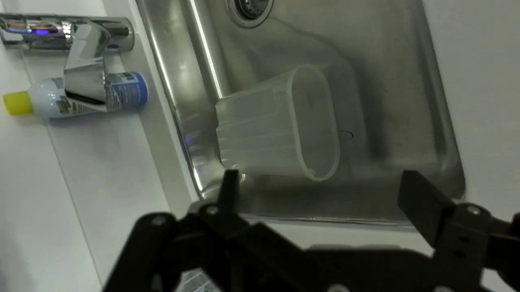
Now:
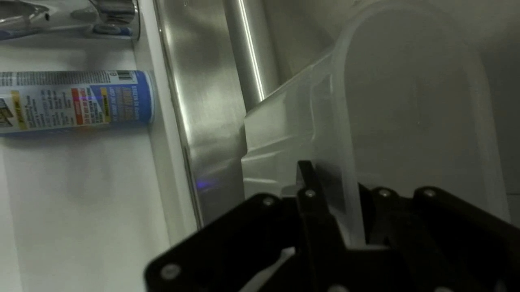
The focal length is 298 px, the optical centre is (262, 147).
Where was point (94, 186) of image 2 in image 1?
[109, 149]
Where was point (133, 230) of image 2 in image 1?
[136, 176]
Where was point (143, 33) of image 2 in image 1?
[136, 48]
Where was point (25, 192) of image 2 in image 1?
[69, 154]
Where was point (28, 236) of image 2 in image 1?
[75, 181]
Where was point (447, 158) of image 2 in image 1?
[308, 121]
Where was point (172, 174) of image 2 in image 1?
[166, 138]
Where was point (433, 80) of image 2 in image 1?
[302, 89]
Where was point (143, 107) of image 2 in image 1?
[142, 97]
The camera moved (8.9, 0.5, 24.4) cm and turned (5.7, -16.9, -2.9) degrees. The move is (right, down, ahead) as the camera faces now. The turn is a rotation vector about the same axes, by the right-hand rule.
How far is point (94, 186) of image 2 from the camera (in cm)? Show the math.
Same point in image 1: (109, 149)
Lens distortion: small
Without the rotation = (109, 149) rotated by (-5.7, 16.9, 2.9) degrees = (207, 172)
Disparity in x = 207 - 94 = 113 px
Pixels from centre = 207 - 262 = -55 px
Depth = (focal length · move right - pixels from centre · move ahead) / disparity = (298 · 8.9 - (-55) · 24.4) / 113 = (2652.2 - (-1342)) / 113 = 3994.2 / 113 = 35.3 cm
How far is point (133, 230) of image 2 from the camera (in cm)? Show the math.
Same point in image 1: (136, 176)
Lens distortion: small
Without the rotation = (136, 176) rotated by (-5.7, 16.9, 2.9) degrees = (228, 199)
Disparity in x = 228 - 133 = 95 px
Pixels from centre = 228 - 262 = -34 px
Depth = (focal length · move right - pixels from centre · move ahead) / disparity = (298 · 8.9 - (-34) · 24.4) / 95 = (2652.2 - (-829.6)) / 95 = 3481.8 / 95 = 36.7 cm
